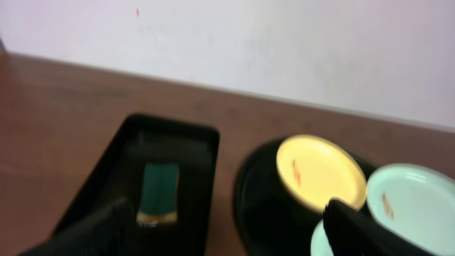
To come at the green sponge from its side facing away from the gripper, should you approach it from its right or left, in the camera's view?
left
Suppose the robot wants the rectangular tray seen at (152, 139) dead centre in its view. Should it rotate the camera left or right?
left
